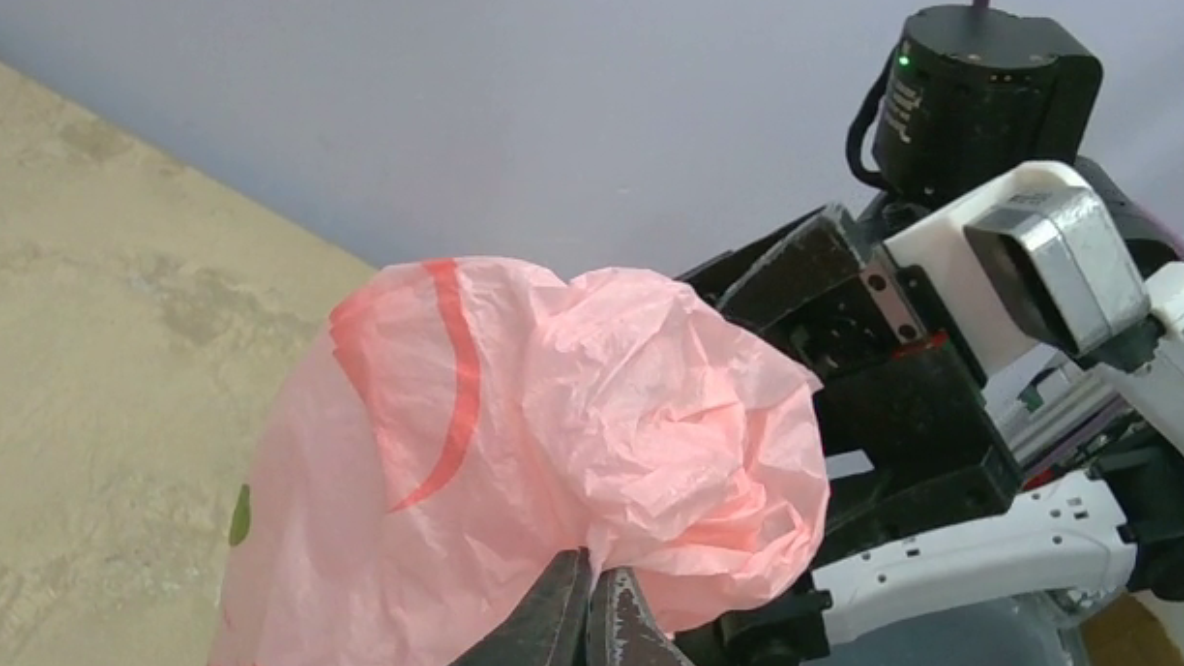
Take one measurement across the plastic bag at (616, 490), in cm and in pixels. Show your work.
Actual size ≈ 12.2 cm
Endpoints: (244, 490), (827, 490)
Size in pixels = 827 − 244 = 583 px
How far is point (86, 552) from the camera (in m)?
0.46
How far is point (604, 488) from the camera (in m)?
0.14
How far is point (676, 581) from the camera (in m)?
0.15
